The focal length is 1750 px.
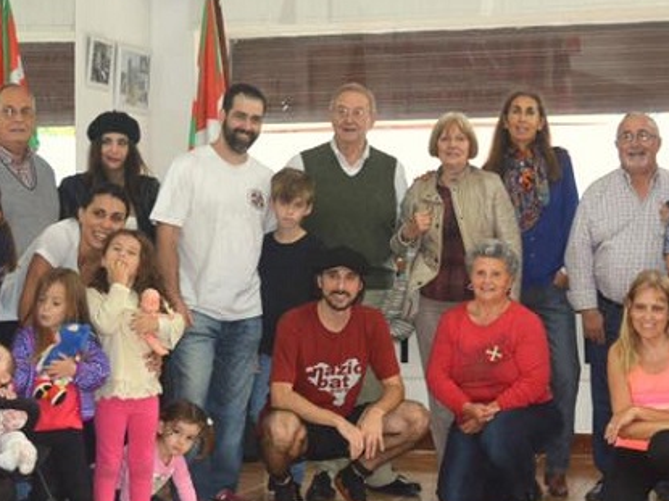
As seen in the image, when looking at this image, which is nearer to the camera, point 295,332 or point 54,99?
point 295,332

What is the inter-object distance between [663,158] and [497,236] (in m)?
2.04

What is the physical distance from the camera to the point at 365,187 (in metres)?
6.22

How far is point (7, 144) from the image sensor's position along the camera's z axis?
599cm

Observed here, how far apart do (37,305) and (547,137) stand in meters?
2.05

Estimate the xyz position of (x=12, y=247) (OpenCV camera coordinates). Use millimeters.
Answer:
(-1007, -11, 5506)

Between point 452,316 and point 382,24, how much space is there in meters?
2.61

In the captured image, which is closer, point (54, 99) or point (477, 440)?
point (477, 440)

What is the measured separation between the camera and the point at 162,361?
5714mm

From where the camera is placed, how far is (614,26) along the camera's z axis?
803 centimetres

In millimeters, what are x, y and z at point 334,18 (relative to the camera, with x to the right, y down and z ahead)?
(0, -1099, 8244)

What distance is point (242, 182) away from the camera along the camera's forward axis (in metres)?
5.94

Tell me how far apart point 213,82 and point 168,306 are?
8.45 feet

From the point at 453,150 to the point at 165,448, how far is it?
4.88ft

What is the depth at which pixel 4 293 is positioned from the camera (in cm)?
565

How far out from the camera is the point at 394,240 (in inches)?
243

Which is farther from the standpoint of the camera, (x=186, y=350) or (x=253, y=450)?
(x=253, y=450)

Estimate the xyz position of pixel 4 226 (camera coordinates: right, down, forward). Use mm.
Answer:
(-1027, -76, 5477)

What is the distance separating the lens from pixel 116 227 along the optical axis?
549cm

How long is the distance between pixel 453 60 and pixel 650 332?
9.39 ft

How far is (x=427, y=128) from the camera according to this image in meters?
8.27
